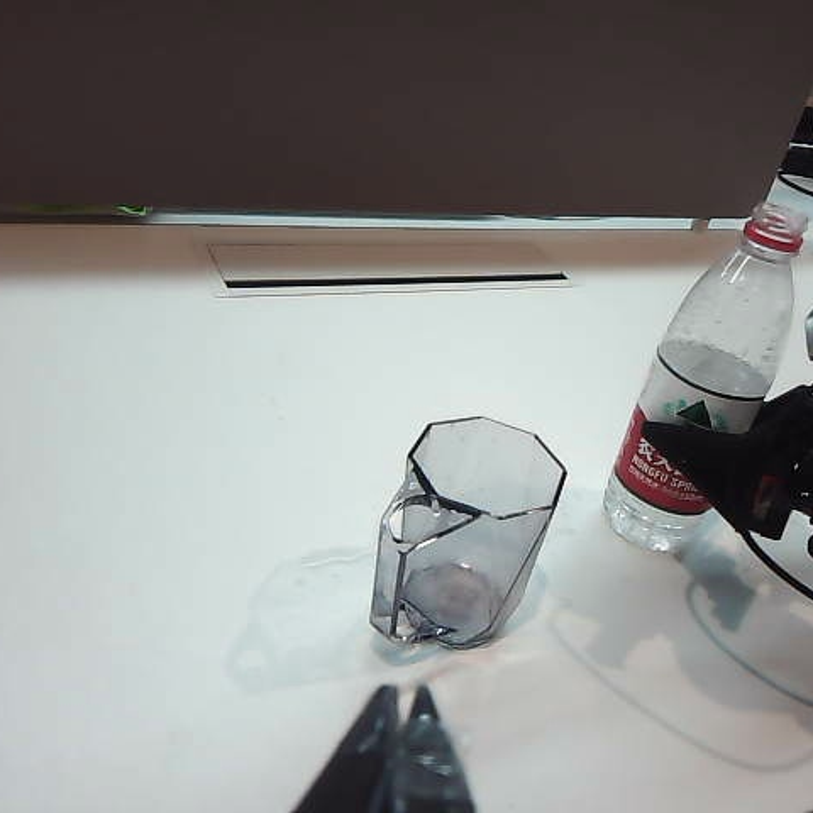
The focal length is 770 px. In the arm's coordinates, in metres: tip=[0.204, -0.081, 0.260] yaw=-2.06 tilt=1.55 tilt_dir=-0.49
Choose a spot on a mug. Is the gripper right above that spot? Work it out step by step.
Mug: pixel (464, 534)
Going straight down, the gripper lands: below the picture
Offset right in the picture ≈ 0.025 m
Offset up in the picture ≈ 0.214 m
Picture right, in the arm's axes = (cos(yaw), sin(yaw)) = (cos(-2.06), sin(-2.06)) = (-0.470, -0.883)
Picture up, in the arm's axes = (-sin(yaw), cos(yaw)) = (0.883, -0.470)
Move = offset right × picture right + offset up × picture up = 0.025 × (-0.470, -0.883) + 0.214 × (0.883, -0.470) = (0.177, -0.123) m
Goal = tip + move = (0.204, -0.081) + (0.177, -0.123) = (0.381, -0.204) m
Distance to move = √(0.177² + (-0.123)²) = 0.216 m
Lined up (within 0.02 m)? 0.216 ≥ 0.02, so no
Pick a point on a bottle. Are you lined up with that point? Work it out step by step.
Bottle: pixel (705, 381)
Going straight down, the gripper lands: below the picture
Offset right in the picture ≈ 0.152 m
Offset up in the picture ≈ 0.320 m
Picture right, in the arm's axes = (cos(yaw), sin(yaw)) = (cos(-2.06), sin(-2.06)) = (-0.470, -0.883)
Picture up, in the arm's axes = (-sin(yaw), cos(yaw)) = (0.883, -0.470)
Move = offset right × picture right + offset up × picture up = 0.152 × (-0.470, -0.883) + 0.320 × (0.883, -0.470) = (0.211, -0.285) m
Goal = tip + move = (0.204, -0.081) + (0.211, -0.285) = (0.415, -0.366) m
Distance to move = √(0.211² + (-0.285)²) = 0.355 m
Lined up (within 0.02 m)? 0.355 ≥ 0.02, so no
